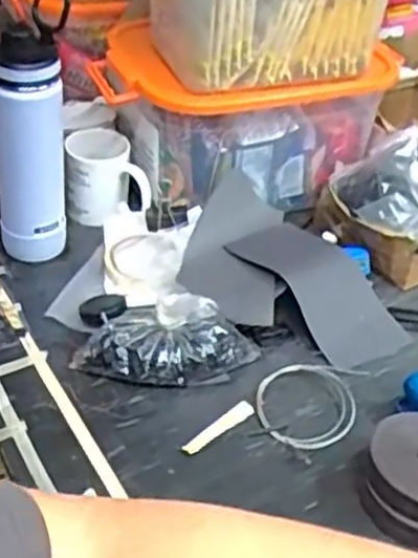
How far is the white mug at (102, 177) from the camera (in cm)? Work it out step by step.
Edge pixels: (101, 127), (101, 226)
Real size ≈ 12.3 cm
Apparent size = 226 - 127 = 99 px
Focal length ≈ 760 px
Distance = focal length * real size / apparent size = 760 * 12.3 / 99 = 94.4 cm
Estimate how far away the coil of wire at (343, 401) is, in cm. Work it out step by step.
Edge pixels: (255, 406), (356, 406)
Real size ≈ 10.0 cm
Apparent size = 356 - 255 = 101 px
Distance = focal length * real size / apparent size = 760 * 10.0 / 101 = 75.2 cm
